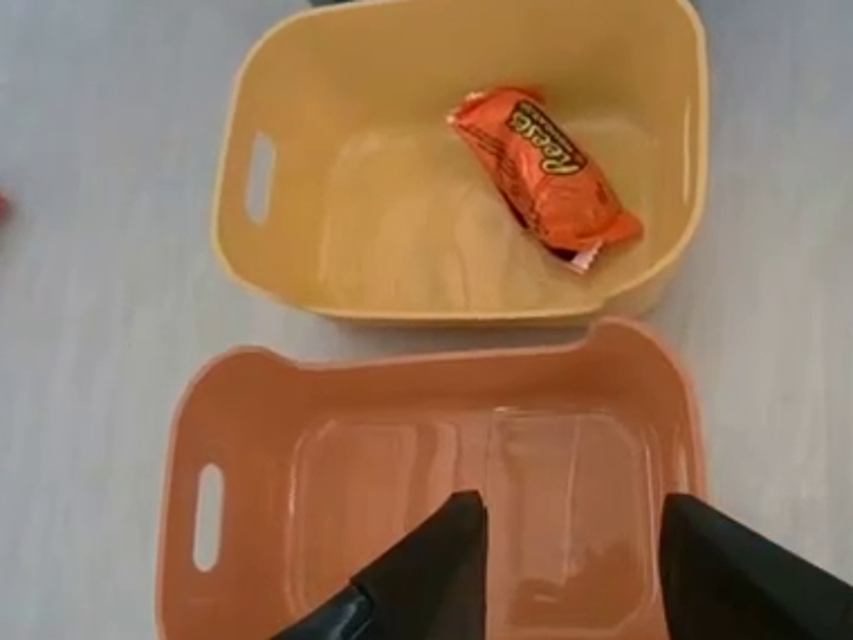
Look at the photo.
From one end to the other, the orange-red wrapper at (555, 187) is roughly 7 cm.
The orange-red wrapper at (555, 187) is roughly 3 cm across.
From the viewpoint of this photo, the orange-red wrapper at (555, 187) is 25 cm away.
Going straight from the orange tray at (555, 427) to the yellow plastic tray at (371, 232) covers 11 cm.
